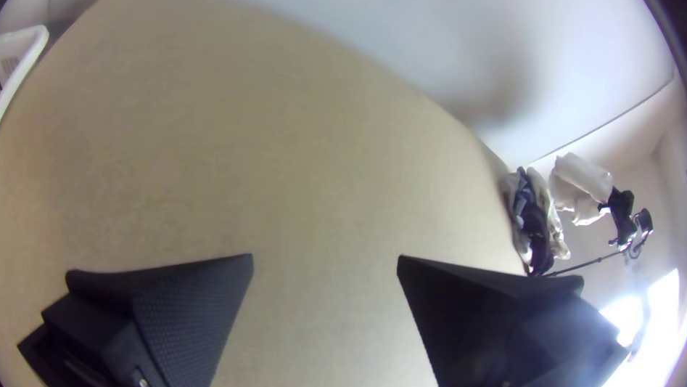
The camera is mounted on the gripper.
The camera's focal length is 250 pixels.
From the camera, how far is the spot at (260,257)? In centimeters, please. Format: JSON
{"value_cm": 19.1}
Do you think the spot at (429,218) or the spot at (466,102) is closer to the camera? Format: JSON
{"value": "spot at (429,218)"}
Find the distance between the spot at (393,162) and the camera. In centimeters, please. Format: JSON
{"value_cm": 33.9}
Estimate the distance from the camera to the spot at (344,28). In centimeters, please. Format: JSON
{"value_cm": 44.9}
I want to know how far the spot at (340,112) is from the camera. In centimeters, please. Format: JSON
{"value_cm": 31.2}
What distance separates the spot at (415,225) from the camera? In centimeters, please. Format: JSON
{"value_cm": 32.1}
